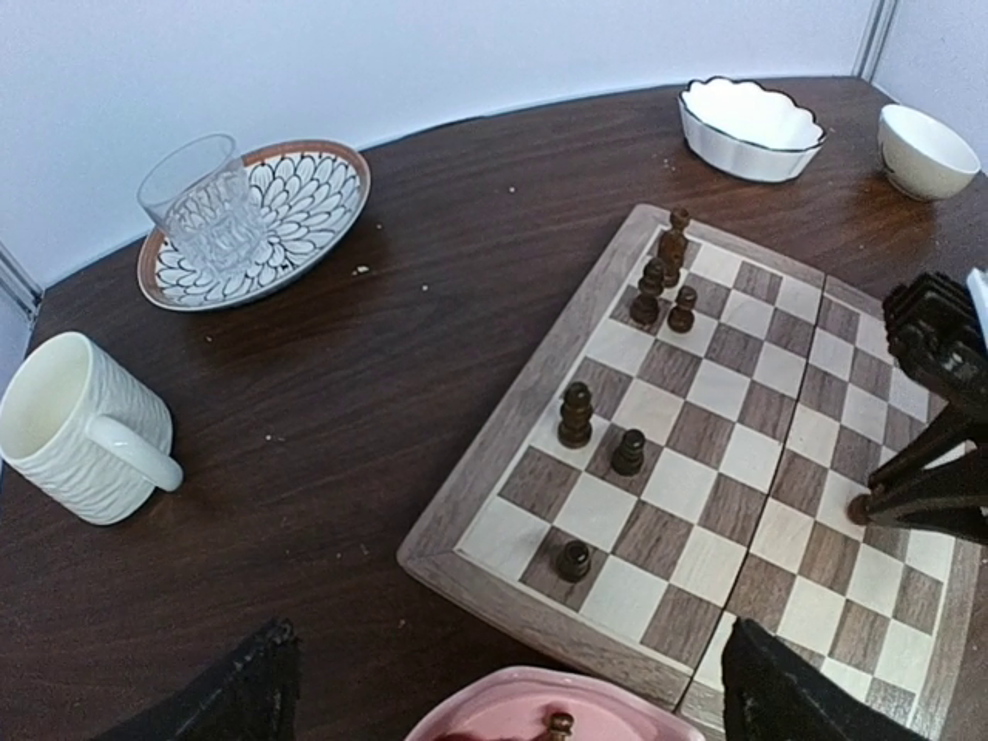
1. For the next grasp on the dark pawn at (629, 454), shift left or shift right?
right
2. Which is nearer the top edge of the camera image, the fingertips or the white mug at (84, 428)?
the white mug at (84, 428)
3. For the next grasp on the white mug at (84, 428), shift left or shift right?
left
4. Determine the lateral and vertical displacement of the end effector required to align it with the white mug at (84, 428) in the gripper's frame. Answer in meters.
left: 0.233 / down: 0.024
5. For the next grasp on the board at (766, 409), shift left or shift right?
right
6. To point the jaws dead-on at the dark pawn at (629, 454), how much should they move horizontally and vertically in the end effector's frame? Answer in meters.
right: 0.051 / down: 0.034
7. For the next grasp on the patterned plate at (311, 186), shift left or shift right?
left
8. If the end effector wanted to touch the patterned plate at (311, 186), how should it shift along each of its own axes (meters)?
left: 0.179 / up: 0.077 / forward: 0.383
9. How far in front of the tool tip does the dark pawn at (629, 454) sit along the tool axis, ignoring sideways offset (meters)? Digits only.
0.131
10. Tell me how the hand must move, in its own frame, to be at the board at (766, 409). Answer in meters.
right: 0.135 / down: 0.030 / forward: 0.166
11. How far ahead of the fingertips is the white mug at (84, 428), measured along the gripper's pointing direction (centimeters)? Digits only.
12.3
